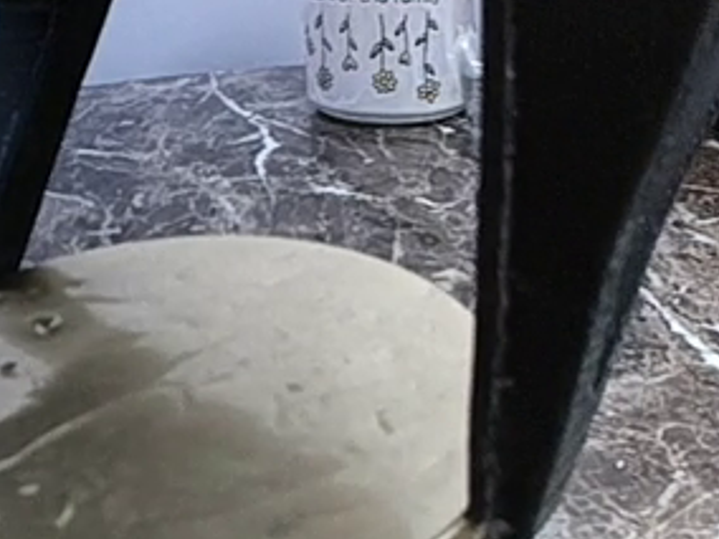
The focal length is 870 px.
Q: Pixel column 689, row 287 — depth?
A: Pixel column 689, row 287 is at a depth of 27 centimeters.
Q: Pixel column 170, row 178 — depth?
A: Pixel column 170, row 178 is at a depth of 36 centimeters.
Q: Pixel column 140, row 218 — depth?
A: Pixel column 140, row 218 is at a depth of 32 centimeters.
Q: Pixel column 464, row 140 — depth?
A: Pixel column 464, row 140 is at a depth of 40 centimeters.
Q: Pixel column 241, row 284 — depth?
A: Pixel column 241, row 284 is at a depth of 12 centimeters.
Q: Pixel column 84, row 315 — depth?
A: Pixel column 84, row 315 is at a depth of 11 centimeters.
